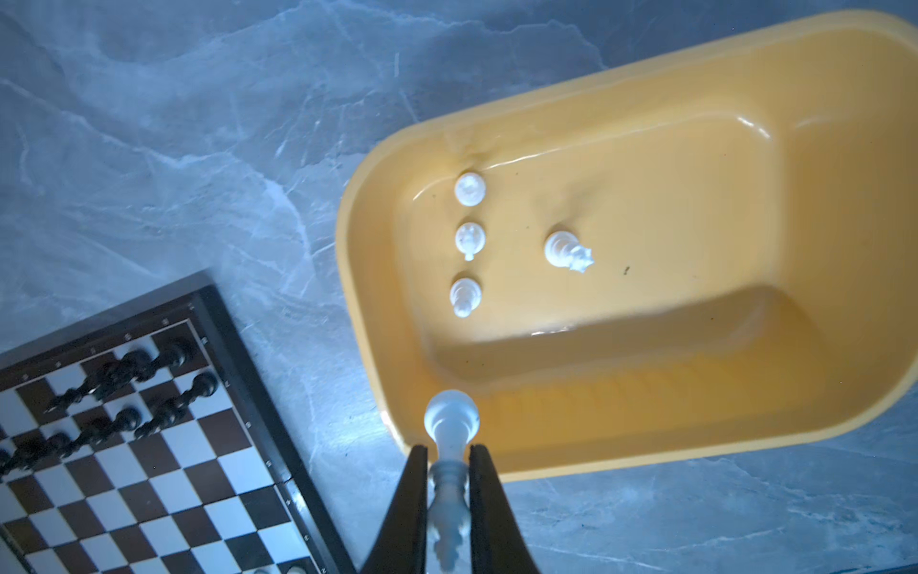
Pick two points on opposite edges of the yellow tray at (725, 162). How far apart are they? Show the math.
True size: about 16.5 cm
Opposite edges: (610, 70), (697, 456)
Apparent size = sqrt((697 - 610)^2 + (456 - 70)^2) = 396 px
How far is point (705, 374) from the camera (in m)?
0.190
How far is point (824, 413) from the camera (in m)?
0.150
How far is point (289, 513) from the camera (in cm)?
24.5
